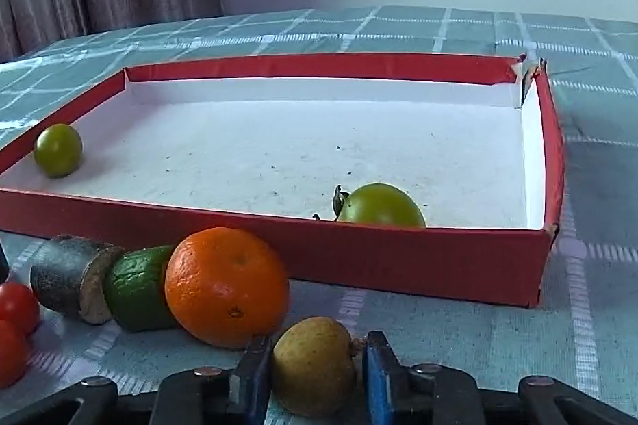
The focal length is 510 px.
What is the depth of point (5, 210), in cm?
25.4
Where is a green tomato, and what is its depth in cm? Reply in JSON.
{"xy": [57, 152], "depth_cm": 30.2}
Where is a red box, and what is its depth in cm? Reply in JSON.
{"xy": [244, 131], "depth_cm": 33.4}
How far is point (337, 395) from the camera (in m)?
0.13
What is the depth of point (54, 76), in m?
0.56
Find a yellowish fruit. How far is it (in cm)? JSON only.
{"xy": [313, 372], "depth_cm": 12.6}
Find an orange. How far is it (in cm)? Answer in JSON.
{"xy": [225, 282], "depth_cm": 16.8}
